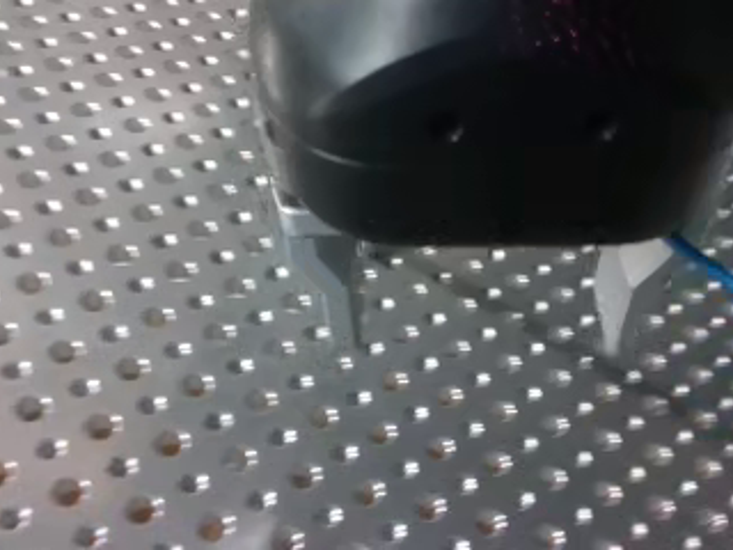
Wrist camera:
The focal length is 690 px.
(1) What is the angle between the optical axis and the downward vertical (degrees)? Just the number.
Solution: 38
